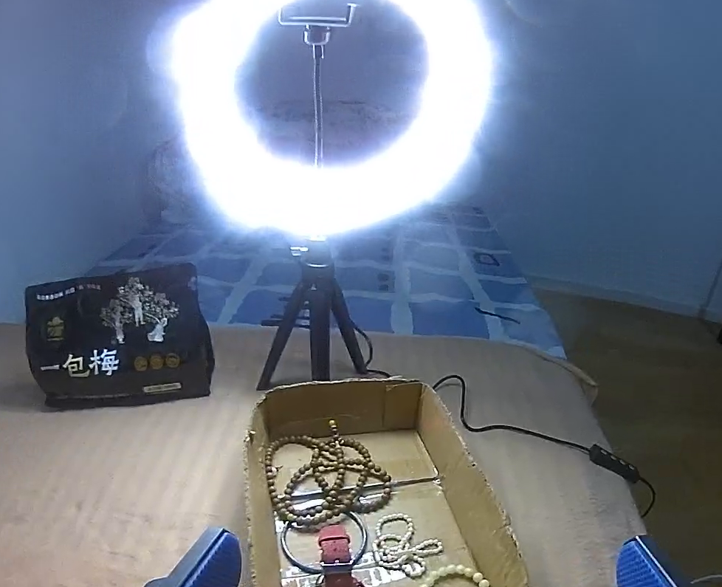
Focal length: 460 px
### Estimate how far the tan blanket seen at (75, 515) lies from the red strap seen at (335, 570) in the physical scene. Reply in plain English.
About 27.5 centimetres.

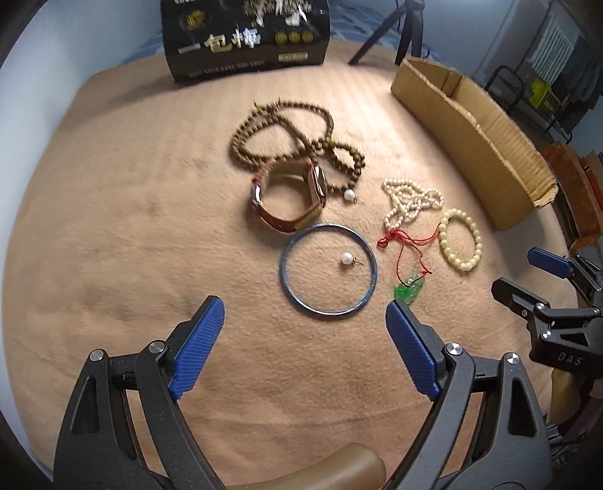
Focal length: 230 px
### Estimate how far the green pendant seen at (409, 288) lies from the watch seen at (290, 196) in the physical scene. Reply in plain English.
About 11.9 centimetres.

